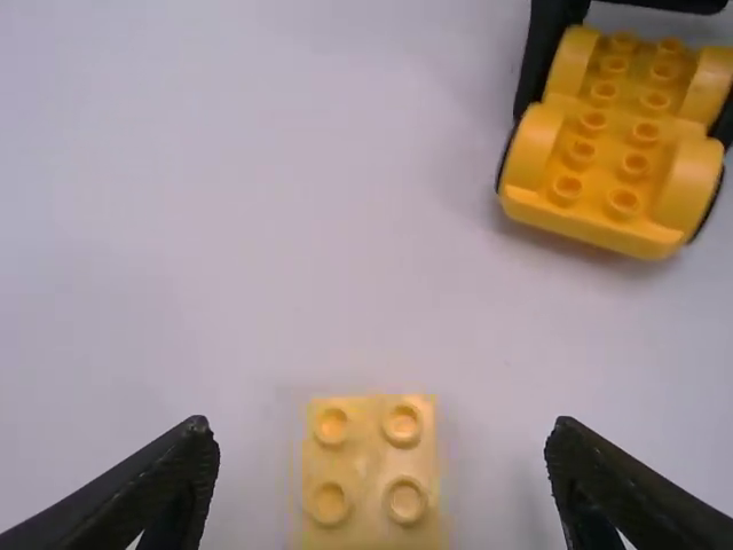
Q: From this vantage point, how far off is the small yellow block near 372,472?
A: about 9.0 centimeters
Q: To get the tool pointing straight at the small yellow block near 372,472, which way do I go and by how much?
A: left: 0.1 centimeters / down: 0.2 centimeters
